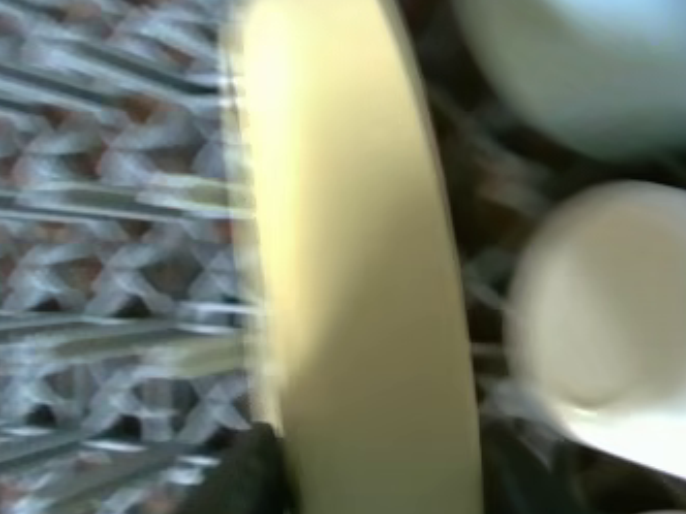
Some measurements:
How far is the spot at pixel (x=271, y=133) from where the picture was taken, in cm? It's about 9.8cm away.
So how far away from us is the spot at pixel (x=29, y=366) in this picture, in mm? Around 339mm.
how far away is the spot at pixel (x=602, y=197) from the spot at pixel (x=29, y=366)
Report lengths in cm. 29.2cm
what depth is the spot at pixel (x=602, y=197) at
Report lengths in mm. Depth: 150mm.
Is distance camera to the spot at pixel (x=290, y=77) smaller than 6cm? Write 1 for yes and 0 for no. 0
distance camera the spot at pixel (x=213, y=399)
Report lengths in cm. Roughly 29.1cm.
